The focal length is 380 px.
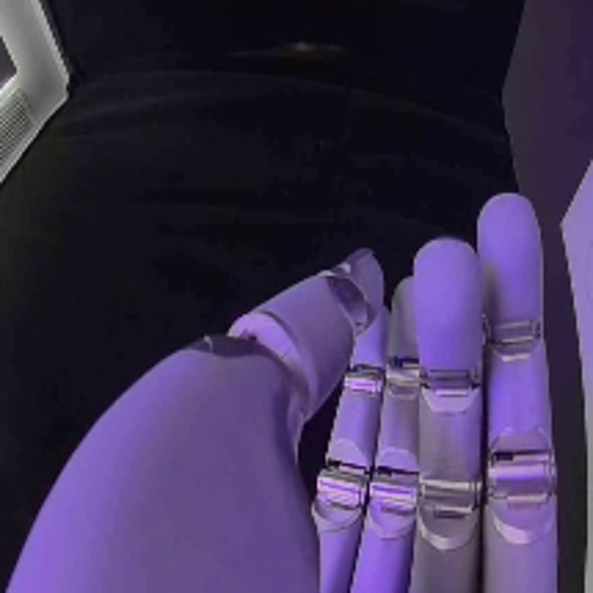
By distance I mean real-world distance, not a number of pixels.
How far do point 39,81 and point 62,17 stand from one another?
0.24 meters

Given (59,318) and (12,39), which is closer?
(59,318)

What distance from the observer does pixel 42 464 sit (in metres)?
0.65

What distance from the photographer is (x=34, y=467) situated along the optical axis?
650mm

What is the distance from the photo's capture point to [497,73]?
1.00 m

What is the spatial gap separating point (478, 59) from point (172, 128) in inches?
36.96

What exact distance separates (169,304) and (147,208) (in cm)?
29.3

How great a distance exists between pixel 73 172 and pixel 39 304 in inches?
17.54

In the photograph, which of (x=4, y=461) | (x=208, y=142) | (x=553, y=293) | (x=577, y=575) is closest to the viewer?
(x=577, y=575)

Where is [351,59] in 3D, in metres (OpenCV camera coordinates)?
(0.183, -0.632, 1.182)

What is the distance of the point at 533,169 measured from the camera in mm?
491

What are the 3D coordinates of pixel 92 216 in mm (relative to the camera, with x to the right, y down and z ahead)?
(-580, -208, 998)

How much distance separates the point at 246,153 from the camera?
3.373 ft

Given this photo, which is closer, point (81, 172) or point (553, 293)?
point (553, 293)

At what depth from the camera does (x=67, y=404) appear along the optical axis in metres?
0.71

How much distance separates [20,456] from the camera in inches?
26.18

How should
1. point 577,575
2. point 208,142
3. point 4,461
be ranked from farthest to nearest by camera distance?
point 208,142, point 4,461, point 577,575

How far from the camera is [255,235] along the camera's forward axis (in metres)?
0.88

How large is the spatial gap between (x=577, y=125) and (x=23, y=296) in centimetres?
120.1

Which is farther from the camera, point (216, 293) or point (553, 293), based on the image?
point (216, 293)

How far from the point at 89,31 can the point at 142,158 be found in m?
0.71

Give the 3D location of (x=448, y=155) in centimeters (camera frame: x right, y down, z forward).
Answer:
(40.5, -31.7, 97.2)

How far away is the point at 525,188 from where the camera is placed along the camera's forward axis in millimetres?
506
